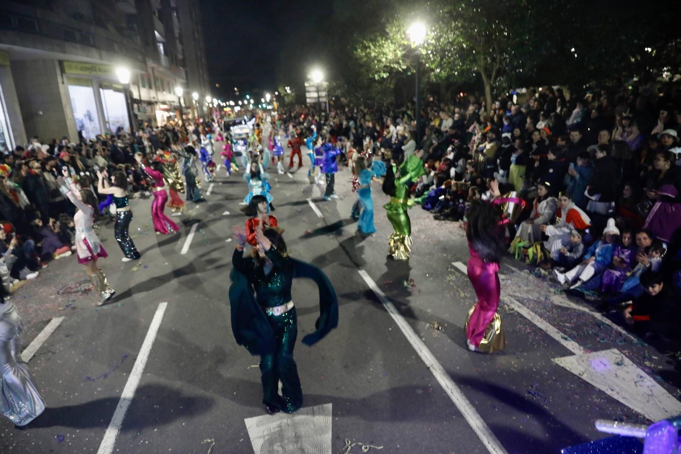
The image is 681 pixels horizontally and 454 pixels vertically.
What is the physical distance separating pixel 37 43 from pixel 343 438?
64.9 ft

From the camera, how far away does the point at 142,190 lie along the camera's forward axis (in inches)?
642

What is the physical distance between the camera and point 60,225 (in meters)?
10.2

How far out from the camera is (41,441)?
4.20m

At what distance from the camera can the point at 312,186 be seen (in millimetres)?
16234

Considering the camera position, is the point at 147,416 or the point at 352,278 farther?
the point at 352,278

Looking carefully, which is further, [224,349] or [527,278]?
[527,278]

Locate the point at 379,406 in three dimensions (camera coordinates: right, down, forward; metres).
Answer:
(0.40, 1.83, 4.41)

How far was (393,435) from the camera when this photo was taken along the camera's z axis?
4.02m

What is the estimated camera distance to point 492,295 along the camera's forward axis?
5.03m

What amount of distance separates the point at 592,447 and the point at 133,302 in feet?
22.3

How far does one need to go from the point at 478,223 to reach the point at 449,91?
21.0 metres

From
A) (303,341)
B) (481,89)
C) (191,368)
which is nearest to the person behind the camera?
(303,341)

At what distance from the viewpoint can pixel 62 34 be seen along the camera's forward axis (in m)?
18.6

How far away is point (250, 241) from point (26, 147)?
57.2 feet

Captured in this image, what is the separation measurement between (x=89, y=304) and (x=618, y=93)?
12792mm

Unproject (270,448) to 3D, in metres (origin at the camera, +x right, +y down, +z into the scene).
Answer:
(-0.64, 2.03, 3.95)

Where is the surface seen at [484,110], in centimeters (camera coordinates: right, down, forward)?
(525, -424, 1567)

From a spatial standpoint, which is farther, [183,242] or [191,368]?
[183,242]

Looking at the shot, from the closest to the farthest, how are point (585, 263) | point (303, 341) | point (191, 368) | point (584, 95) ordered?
point (303, 341), point (191, 368), point (585, 263), point (584, 95)

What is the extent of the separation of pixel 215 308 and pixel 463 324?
3764 mm

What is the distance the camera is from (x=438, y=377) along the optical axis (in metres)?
4.84

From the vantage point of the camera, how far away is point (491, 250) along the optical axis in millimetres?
4879
